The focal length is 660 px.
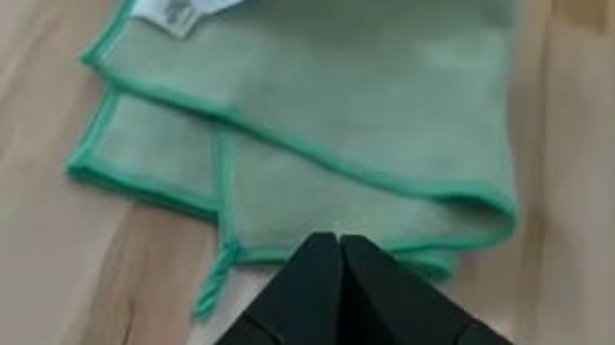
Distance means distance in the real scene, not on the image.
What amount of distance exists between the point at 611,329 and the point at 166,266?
205 millimetres

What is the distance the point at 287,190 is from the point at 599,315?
15.7cm

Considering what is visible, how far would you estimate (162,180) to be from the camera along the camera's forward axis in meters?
0.288

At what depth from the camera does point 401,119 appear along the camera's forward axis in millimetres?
331

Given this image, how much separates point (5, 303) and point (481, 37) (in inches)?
10.21

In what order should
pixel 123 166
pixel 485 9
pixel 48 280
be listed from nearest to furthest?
pixel 48 280 → pixel 123 166 → pixel 485 9

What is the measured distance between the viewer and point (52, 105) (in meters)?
0.294

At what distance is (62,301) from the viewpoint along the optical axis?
25.3 cm

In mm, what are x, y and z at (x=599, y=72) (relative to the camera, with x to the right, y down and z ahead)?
(175, -60, 399)

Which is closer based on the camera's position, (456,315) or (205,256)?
(456,315)

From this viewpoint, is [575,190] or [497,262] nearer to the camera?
[497,262]

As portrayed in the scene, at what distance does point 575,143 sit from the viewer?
1.196 feet

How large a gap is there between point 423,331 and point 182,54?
26.9 cm

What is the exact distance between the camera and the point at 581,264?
325mm

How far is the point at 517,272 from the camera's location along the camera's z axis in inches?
12.35

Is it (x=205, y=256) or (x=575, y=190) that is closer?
(x=205, y=256)

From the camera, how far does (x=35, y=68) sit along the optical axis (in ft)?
0.987

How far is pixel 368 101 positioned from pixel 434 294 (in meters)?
0.258

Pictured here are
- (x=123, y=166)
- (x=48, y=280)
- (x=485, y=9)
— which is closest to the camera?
(x=48, y=280)

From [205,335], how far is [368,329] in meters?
0.192

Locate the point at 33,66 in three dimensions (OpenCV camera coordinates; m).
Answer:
(-0.127, -0.049, 0.301)

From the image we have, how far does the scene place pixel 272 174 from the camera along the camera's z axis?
30.5 centimetres

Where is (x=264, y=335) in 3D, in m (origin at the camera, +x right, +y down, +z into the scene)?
(-0.005, 0.017, 0.069)
